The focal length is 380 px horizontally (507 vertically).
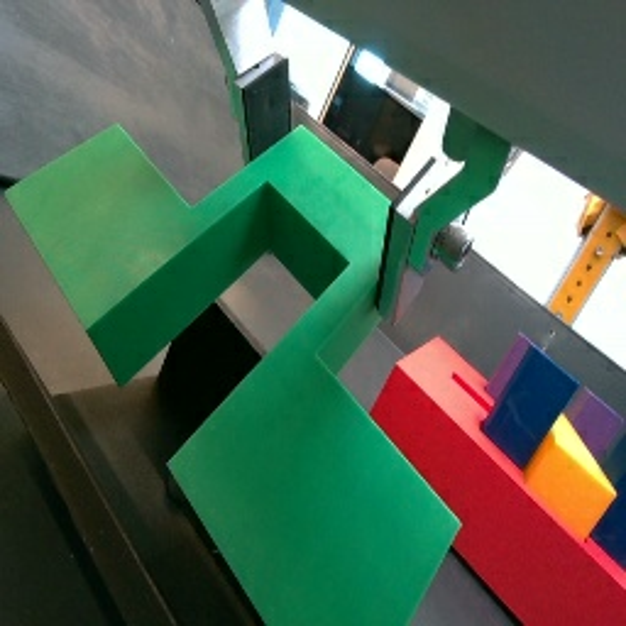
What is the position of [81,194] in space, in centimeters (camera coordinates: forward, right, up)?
(13.7, -8.1, 3.2)

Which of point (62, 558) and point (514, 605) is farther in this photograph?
point (514, 605)

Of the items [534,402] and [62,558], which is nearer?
[62,558]

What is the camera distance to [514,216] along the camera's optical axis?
2.167 ft

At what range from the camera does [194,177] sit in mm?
384

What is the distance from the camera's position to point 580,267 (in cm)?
51.7

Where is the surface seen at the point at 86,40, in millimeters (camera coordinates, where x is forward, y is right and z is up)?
(291, -169, 158)

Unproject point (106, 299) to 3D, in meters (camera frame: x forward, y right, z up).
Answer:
(0.118, -0.062, 0.003)

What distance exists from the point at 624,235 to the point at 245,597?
0.592 metres

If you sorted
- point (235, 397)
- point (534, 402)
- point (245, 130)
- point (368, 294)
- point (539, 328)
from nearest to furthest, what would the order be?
point (235, 397), point (368, 294), point (245, 130), point (534, 402), point (539, 328)

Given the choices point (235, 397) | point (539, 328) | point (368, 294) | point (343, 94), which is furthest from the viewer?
point (343, 94)

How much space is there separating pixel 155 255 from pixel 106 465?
0.058 metres

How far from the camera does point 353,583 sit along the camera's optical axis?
0.088m

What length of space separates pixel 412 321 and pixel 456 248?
455 mm

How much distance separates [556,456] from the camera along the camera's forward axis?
23.2 centimetres

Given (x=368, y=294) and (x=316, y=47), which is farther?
(x=316, y=47)

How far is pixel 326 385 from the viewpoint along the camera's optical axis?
109mm

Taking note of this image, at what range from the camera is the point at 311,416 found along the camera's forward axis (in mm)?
105

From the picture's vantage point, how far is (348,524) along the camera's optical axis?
0.094m

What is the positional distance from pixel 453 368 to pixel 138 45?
14.56 inches

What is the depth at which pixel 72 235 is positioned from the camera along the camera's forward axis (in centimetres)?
12.8

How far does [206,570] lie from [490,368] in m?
0.473

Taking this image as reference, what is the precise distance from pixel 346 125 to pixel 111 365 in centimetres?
283.5
